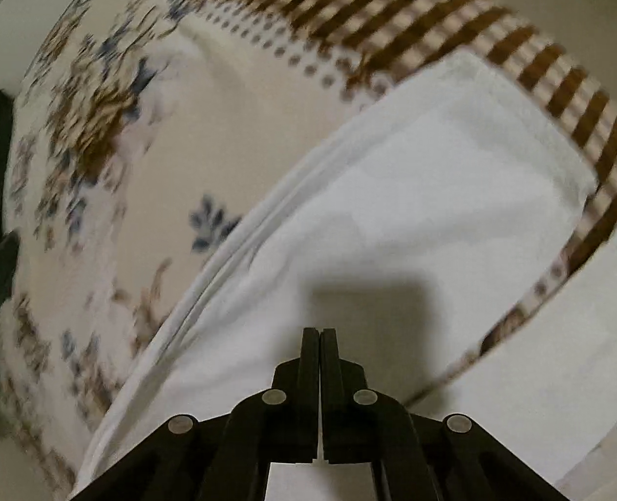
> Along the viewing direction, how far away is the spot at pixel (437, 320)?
12.5 centimetres
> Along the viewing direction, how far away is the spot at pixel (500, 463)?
4.3 centimetres
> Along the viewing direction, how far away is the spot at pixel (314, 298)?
14.4 centimetres
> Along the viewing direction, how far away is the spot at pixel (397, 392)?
12.6 centimetres
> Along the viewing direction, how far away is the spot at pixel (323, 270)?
14.6 centimetres
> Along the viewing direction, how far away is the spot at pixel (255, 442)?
5.5 centimetres
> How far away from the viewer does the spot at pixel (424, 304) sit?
12.8 centimetres
